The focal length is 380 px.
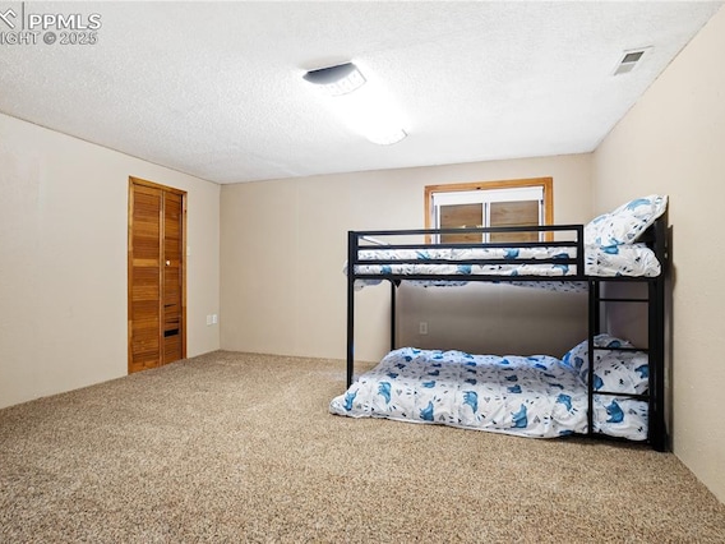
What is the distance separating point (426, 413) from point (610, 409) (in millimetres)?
1027

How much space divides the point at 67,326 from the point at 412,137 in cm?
321

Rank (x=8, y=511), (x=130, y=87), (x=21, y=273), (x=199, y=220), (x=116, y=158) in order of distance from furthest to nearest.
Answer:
1. (x=199, y=220)
2. (x=116, y=158)
3. (x=21, y=273)
4. (x=130, y=87)
5. (x=8, y=511)

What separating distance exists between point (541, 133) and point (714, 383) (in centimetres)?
211

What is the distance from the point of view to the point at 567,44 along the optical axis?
1.87 m

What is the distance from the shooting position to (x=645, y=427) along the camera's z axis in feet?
6.97

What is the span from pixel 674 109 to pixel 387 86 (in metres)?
1.51

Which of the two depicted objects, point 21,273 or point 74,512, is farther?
point 21,273

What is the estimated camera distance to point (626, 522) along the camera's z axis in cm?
149

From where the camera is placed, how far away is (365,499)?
1602mm

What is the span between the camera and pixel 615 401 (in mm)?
2200

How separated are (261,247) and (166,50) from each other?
9.26ft

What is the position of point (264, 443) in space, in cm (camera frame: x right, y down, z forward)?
(-55, 97, 212)

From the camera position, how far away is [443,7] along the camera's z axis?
1594 mm

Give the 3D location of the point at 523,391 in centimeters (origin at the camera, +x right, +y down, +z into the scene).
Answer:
(102, 76, 245)

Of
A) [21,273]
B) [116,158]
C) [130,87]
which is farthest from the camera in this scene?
[116,158]

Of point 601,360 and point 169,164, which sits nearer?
point 601,360

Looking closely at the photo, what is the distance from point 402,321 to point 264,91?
256 cm

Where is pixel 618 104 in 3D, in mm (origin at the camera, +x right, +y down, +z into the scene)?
(1663, -1093, 2539)

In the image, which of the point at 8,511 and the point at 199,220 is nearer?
the point at 8,511

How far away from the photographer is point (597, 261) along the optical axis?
7.25 ft

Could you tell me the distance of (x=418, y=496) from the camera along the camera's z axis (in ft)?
5.37

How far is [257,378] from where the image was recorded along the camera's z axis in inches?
136
